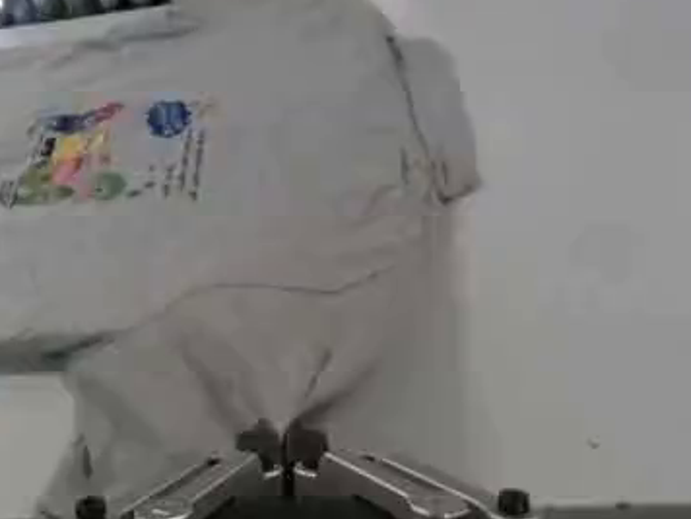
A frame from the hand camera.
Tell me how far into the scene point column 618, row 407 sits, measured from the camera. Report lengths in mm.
293 mm.

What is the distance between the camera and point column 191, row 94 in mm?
541 mm.

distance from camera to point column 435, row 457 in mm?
275 mm.

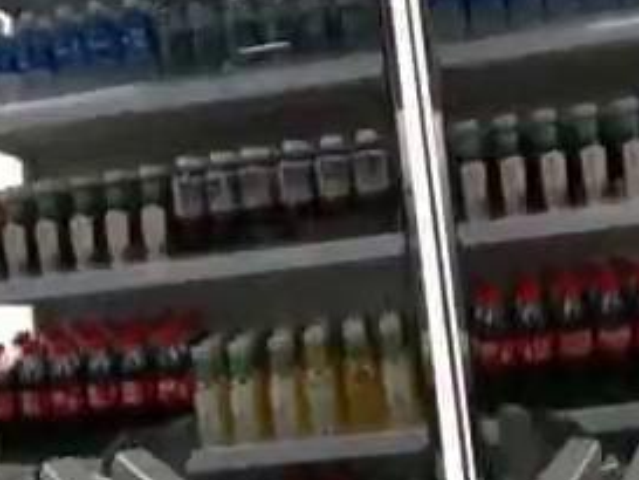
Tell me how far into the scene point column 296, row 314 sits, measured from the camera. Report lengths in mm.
1789 mm.

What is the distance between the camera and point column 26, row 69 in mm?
1605 mm.

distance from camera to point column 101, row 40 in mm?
1581 mm.

